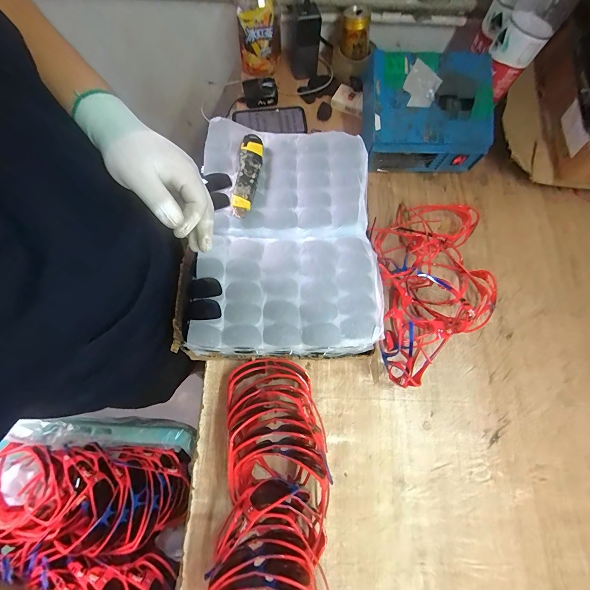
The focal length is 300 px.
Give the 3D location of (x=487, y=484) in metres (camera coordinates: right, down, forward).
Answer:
(0.302, 0.296, 0.476)

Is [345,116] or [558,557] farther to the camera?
[345,116]

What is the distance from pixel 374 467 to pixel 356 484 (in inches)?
1.52

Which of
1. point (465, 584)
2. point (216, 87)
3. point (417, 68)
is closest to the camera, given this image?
point (465, 584)

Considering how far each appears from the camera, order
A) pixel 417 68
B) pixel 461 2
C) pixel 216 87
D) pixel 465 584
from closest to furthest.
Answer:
pixel 465 584
pixel 417 68
pixel 461 2
pixel 216 87

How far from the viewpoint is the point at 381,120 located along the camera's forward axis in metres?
0.580

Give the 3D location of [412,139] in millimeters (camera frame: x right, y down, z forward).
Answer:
(223, -294, 576)

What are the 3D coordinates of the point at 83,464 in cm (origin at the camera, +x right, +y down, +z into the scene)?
(-35.8, 28.7, 51.5)

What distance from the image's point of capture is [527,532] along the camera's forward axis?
1.489 feet

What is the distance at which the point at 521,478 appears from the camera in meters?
0.480

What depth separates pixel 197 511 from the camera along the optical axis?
1.496 feet

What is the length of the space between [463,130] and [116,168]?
59.5 cm

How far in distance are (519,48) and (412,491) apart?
835 millimetres

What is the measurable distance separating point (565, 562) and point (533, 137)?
0.739 meters

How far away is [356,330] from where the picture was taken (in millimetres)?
436

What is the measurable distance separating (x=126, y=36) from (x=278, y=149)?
51.2 cm

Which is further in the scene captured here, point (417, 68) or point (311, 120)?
point (311, 120)

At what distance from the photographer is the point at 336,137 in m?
0.536

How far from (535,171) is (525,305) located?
11.34 inches

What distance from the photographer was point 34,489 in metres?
0.572

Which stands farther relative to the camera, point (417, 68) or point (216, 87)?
point (216, 87)

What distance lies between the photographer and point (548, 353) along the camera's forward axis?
1.797ft

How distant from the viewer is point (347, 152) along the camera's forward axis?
51.9cm
